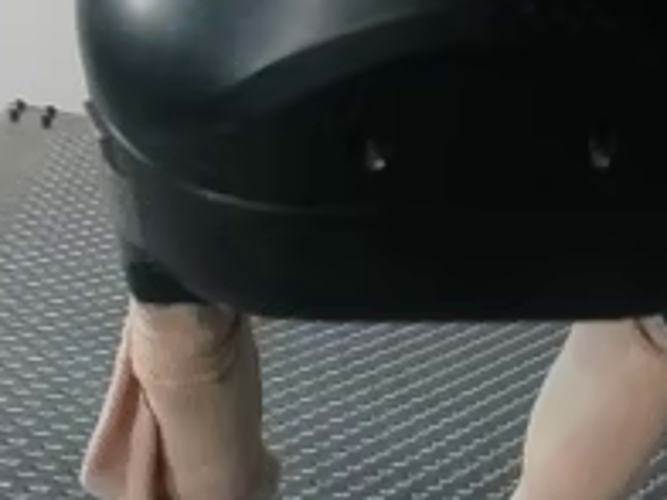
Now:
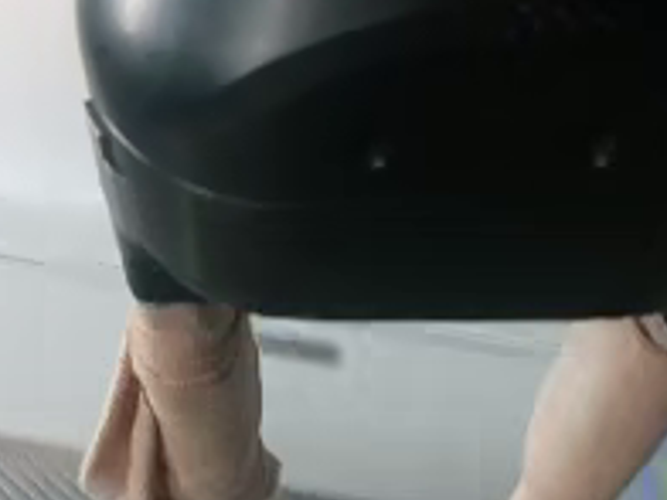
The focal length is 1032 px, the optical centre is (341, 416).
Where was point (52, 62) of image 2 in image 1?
out of view
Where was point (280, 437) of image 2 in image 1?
hidden
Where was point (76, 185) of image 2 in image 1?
out of view
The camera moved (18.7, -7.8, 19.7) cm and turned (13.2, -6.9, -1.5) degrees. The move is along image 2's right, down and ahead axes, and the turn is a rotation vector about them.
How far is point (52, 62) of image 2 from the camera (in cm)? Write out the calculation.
In image 1: out of view, so can't triangulate
Depth by eye ≈ 143.7 cm
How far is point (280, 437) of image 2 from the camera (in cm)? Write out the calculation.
In image 1: hidden, so can't triangulate
Depth by eye ≈ 135.1 cm
